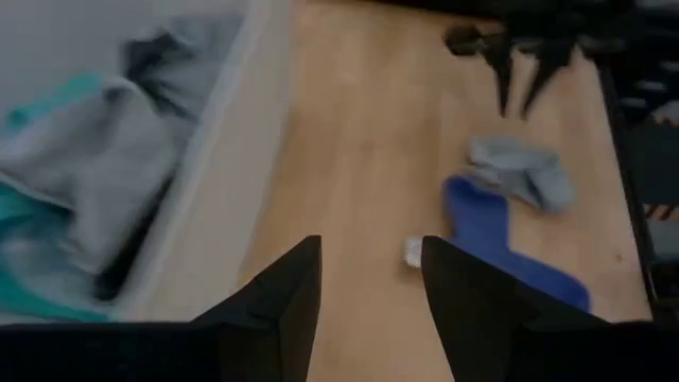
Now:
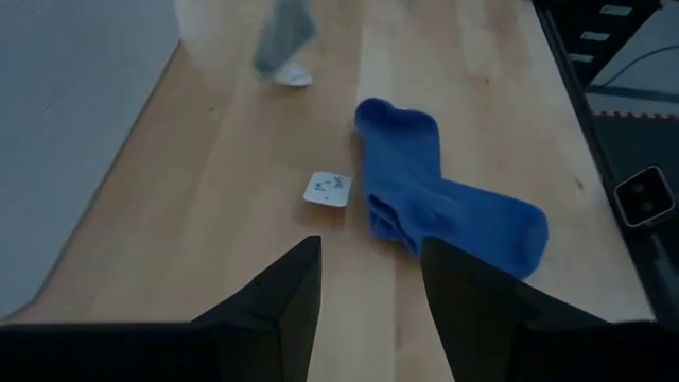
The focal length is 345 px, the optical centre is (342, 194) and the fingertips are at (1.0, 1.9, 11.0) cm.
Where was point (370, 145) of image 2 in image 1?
[456, 220]
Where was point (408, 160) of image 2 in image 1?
[485, 234]
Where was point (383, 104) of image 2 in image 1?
[466, 183]
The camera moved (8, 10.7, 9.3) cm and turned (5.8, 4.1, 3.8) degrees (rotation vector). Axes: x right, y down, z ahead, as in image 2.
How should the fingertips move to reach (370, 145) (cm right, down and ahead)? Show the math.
Same point in image 1: (456, 220)
Lens distortion: small
With the camera's turn undone = (456, 220) rotated by (-5.8, -4.1, -3.8) degrees = (433, 248)
Shift in y = 248 − 145 = 103 px
Pixels from centre = 248 − 194 = 54 px
Depth = (focal length × move down − pixels from centre × move ahead) ÷ shift = (345 × 10.7 − 54 × 9.3) ÷ 103 = (3691.5 − 502.2) ÷ 103 = 3189.3 ÷ 103 = 31.0 cm
Right of the camera = (x − centre x) × depth ÷ focal length = (370 − 342) × 31.0 ÷ 345 = 2.5 cm
Down from the camera = (y − centre y) × depth ÷ focal length = (145 − 194) × 31.0 ÷ 345 = -4.4 cm
From the fingertips = (right, down, depth) − fingertips = (2.5, -4.4, 31.0) − (1.0, 1.9, 11.0) = (1.5, -6.3, 20.0) cm
If I closed now, would that point be between the fingertips? no
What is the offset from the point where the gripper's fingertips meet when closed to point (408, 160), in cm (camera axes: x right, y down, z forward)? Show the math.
Same point in image 1: (485, 234)
Lens distortion: small
With the camera's turn undone = (485, 234) rotated by (-5.8, -4.1, -3.8) degrees = (462, 260)
Shift in y = 260 − 160 = 100 px
Pixels from centre = 260 − 194 = 66 px
Depth = (focal length × move down − pixels from centre × move ahead) ÷ shift = (345 × 10.7 − 66 × 9.3) ÷ 100 = (3691.5 − 613.8) ÷ 100 = 3077.7 ÷ 100 = 30.8 cm
Right of the camera = (x − centre x) × depth ÷ focal length = (408 − 342) × 30.8 ÷ 345 = 5.9 cm
Down from the camera = (y − centre y) × depth ÷ focal length = (160 − 194) × 30.8 ÷ 345 = -3.0 cm
From the fingertips = (right, down, depth) − fingertips = (5.9, -3.0, 30.8) − (1.0, 1.9, 11.0) = (4.9, -4.9, 19.8) cm
If I closed now, would that point be between the fingertips? no
